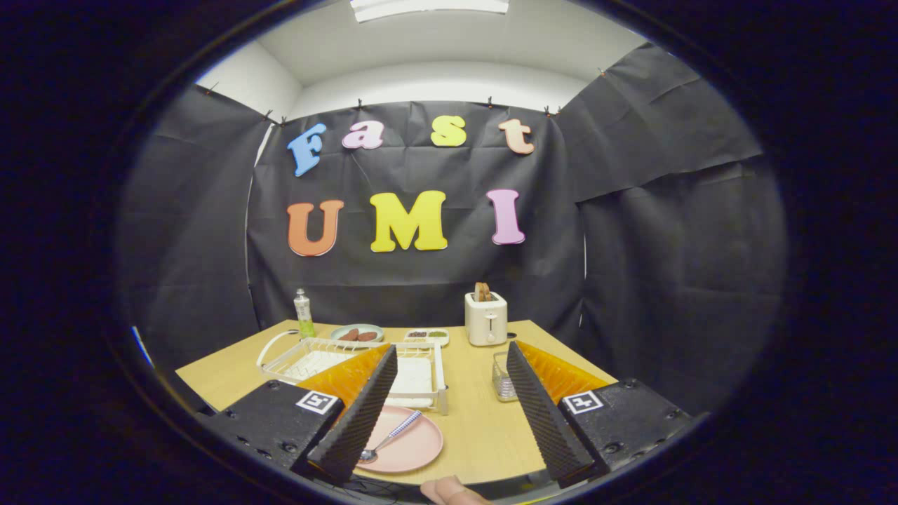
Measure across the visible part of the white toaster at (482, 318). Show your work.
Real size: about 12.7 cm
Edge pixels: (465, 319), (506, 318)
Apparent size = sqrt((506 - 465)^2 + (319 - 318)^2) = 41 px
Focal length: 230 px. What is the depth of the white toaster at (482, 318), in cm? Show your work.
Depth = focal length * real size / apparent size = 230 * 12.7 / 41 = 71.2 cm
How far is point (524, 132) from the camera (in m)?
1.014
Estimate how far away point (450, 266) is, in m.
0.968
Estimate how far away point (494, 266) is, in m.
0.983
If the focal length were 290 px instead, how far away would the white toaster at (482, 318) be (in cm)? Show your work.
Depth = focal length * real size / apparent size = 290 * 12.7 / 41 = 89.8 cm
